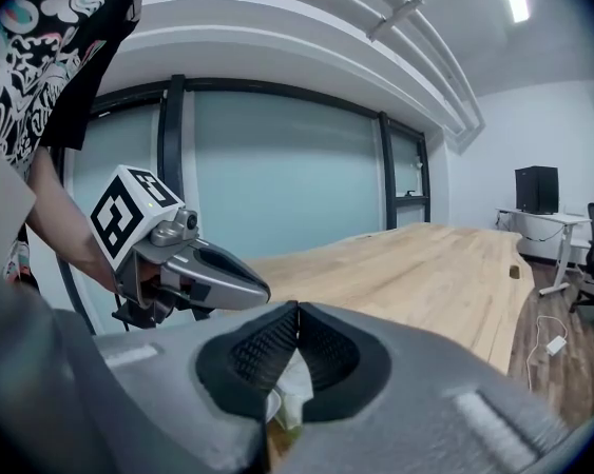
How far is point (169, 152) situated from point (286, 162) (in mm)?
712

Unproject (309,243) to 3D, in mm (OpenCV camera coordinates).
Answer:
(95, 52, 1196)

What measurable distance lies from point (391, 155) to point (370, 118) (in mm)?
424

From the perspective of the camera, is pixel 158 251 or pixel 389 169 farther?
pixel 389 169

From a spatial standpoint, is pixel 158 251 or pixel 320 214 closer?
pixel 158 251

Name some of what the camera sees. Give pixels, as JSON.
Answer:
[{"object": "pack", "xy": [288, 393]}]

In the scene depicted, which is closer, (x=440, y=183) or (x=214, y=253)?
(x=214, y=253)

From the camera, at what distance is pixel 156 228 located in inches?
4.56

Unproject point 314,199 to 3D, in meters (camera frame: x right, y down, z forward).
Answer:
(0.133, -0.275, 1.150)

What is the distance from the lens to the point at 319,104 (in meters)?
1.023

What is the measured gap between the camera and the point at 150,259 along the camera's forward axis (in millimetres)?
100

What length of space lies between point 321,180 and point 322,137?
0.346 meters

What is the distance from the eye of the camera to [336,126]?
1.119 meters

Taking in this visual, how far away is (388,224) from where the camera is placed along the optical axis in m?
1.476

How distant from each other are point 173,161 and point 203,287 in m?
0.881

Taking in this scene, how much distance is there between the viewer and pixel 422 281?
354 millimetres

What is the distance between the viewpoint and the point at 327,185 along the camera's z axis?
117.4 centimetres

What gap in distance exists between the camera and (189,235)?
0.162 meters
